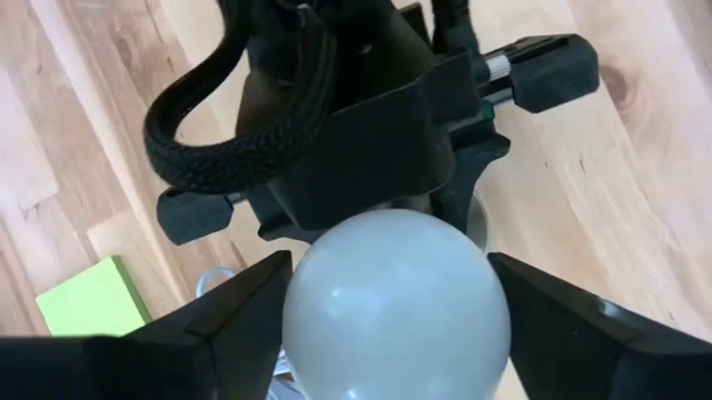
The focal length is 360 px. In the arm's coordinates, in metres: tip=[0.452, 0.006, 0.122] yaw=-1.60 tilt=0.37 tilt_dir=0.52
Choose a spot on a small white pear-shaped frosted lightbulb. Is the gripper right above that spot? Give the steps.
Small white pear-shaped frosted lightbulb: pixel (396, 327)
Spot straight below the gripper: (393, 263)
Error right in the picture ≈ 0.004 m
Error up in the picture ≈ -0.007 m
Picture right, in the arm's axes = (cos(yaw), sin(yaw)) = (cos(-1.60), sin(-1.60)) = (-0.029, -1.000)
Picture up, in the arm's axes = (-sin(yaw), cos(yaw)) = (1.000, -0.029)
Move = error right * picture right + error up * picture up = 0.004 * (-0.029, -1.000) + (-0.007) * (1.000, -0.029) = (-0.007, -0.004) m
Target = tip + move = (0.452, 0.006) + (-0.007, -0.004) = (0.445, 0.002) m
Distance to move = sqrt((-0.007)^2 + (-0.004)^2) = 0.008 m
Lined up (within 0.02 m)? 0.008 < 0.02, so yes
